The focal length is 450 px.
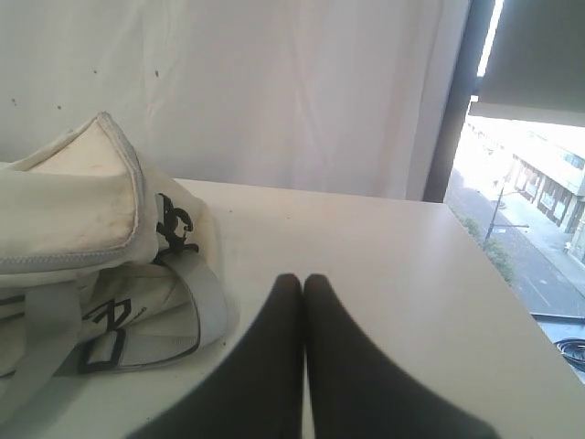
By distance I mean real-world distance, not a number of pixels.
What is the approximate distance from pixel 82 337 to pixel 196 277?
10.9 cm

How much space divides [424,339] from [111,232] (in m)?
0.301

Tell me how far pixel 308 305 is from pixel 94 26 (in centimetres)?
73.7

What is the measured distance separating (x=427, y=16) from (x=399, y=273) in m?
0.398

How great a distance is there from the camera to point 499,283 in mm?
532

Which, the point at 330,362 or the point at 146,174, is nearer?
the point at 330,362

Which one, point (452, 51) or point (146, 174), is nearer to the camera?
point (146, 174)

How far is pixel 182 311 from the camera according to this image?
1.475 ft

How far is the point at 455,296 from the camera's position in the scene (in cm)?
50.1

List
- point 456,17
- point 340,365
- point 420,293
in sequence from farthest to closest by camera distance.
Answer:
point 456,17 > point 420,293 > point 340,365

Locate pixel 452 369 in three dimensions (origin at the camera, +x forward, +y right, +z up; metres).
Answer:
(0.399, 0.142, -0.149)

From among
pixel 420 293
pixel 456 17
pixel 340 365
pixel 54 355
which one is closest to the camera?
pixel 340 365

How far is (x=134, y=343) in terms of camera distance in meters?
0.402

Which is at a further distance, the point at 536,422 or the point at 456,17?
the point at 456,17

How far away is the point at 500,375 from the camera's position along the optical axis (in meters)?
0.397

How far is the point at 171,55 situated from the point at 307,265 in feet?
1.345

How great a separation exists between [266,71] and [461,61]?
0.326m

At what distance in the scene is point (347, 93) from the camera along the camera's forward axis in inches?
28.94

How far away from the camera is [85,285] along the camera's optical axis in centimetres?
38.6

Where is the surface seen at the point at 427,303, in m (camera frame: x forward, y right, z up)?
(0.486, 0.146, -0.112)

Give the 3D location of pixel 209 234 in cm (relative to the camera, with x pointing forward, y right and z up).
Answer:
(56.1, -10.2, -4.4)

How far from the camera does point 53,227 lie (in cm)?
37.2

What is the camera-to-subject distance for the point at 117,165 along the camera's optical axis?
17.26 inches
